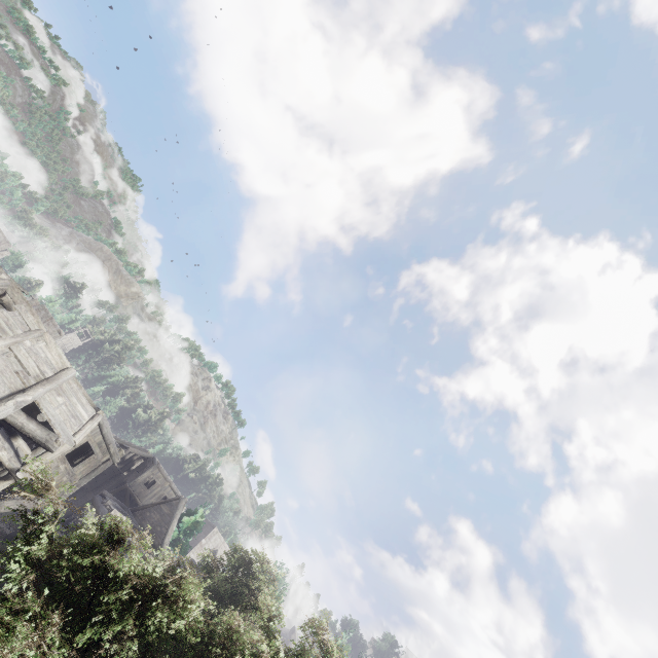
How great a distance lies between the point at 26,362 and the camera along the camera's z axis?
12945 millimetres

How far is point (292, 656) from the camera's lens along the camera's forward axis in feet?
30.0

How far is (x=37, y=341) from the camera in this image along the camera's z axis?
1424cm

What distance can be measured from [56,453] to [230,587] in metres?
9.27

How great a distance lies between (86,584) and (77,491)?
35.6 meters

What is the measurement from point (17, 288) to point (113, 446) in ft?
27.3

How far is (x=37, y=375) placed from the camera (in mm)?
13281

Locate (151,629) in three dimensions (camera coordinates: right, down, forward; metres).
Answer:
(-3.95, 6.69, 7.32)

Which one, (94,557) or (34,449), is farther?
(34,449)

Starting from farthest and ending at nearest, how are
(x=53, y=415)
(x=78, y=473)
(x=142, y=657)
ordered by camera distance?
(x=78, y=473) > (x=53, y=415) > (x=142, y=657)

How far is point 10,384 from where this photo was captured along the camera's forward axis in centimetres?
1177

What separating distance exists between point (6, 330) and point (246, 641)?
13.8 meters

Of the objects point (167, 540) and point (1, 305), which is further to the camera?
point (167, 540)

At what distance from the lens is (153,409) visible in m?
71.2

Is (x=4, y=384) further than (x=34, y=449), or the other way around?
(x=34, y=449)

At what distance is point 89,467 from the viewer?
1549 cm

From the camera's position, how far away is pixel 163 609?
6879 mm

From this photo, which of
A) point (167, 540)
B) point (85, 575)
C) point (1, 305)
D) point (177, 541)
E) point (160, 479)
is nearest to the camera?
point (85, 575)

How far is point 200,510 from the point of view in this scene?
123 ft

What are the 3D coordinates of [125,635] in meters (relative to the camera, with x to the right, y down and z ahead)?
(-4.23, 6.39, 6.86)

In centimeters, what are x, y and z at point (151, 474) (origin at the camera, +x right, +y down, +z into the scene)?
(-1738, 1426, 3225)

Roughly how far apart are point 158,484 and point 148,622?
29850mm

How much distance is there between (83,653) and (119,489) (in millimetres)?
29126
